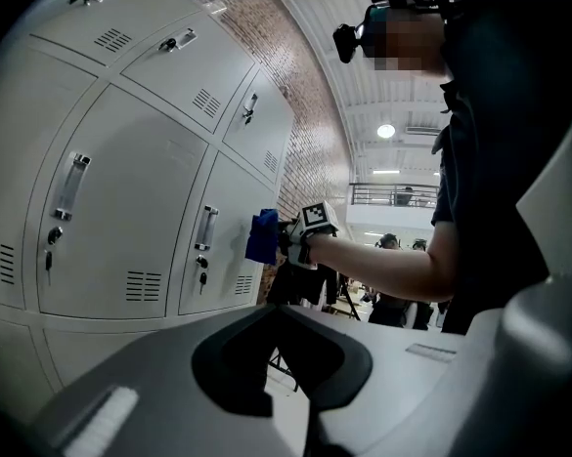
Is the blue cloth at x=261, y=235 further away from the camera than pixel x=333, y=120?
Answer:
no
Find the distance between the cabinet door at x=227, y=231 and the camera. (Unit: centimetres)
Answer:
Maybe 38.2 centimetres.
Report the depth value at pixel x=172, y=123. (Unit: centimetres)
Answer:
Maybe 22.3 centimetres.
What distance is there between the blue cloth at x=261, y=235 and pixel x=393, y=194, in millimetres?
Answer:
Somewhere around 5499 millimetres.
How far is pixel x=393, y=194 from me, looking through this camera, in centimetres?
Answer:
I'd say 434.0 centimetres.
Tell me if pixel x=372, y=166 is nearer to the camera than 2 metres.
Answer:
no
